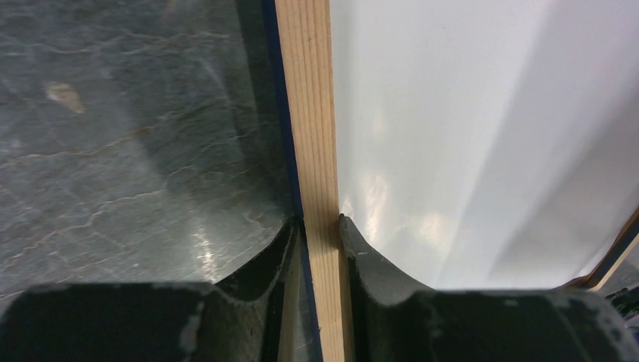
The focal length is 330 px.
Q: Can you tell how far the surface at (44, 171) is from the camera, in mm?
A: 102
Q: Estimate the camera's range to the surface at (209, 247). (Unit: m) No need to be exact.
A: 0.14
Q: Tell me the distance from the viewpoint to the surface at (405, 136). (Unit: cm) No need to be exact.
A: 15
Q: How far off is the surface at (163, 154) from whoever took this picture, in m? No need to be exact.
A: 0.11
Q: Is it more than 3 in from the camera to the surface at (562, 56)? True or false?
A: true
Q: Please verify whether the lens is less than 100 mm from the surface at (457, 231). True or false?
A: false
